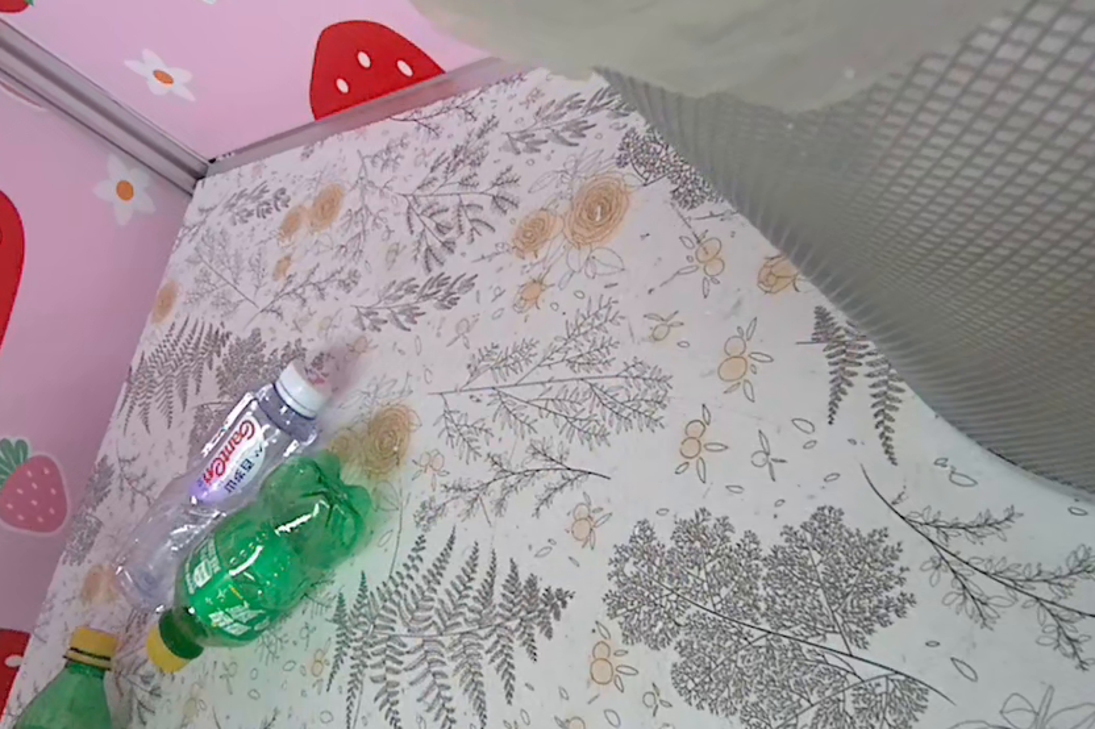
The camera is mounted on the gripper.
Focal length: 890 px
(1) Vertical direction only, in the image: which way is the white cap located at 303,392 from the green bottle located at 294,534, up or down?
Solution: up
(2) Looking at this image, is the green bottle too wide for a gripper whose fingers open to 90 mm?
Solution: No.
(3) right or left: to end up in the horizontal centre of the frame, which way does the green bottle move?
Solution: right
